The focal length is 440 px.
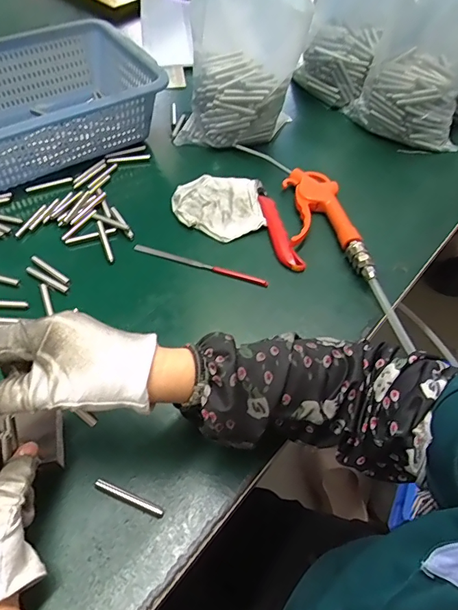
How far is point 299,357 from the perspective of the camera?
327 millimetres

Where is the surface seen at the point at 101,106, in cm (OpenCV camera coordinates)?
(-15.7, -24.4, 54.0)

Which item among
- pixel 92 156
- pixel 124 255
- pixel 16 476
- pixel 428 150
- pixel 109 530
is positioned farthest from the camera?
pixel 428 150

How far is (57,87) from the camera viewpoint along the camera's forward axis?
2.232 ft

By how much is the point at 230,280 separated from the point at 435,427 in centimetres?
26.3

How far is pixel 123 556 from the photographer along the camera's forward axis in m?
0.326

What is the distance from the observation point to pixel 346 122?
2.288ft

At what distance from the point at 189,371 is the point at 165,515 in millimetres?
131

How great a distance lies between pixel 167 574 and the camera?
1.045 ft

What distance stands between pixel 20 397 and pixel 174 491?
0.152m

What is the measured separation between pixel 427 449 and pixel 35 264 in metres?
0.423

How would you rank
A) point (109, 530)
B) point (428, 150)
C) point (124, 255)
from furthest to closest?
point (428, 150) → point (124, 255) → point (109, 530)

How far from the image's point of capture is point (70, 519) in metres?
0.342

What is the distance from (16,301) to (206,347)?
253mm

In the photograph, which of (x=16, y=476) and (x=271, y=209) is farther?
(x=271, y=209)

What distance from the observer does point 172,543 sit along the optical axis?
0.331 meters

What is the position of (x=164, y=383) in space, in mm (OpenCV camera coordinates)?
(-42, 51, 284)

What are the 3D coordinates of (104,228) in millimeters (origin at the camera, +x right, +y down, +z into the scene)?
(-149, -92, 528)

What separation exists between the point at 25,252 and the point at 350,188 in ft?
1.693

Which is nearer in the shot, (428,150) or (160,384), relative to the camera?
(160,384)

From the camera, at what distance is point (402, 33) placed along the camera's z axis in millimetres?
632

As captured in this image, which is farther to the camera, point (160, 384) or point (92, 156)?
point (92, 156)

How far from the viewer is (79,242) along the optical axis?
1.676 ft
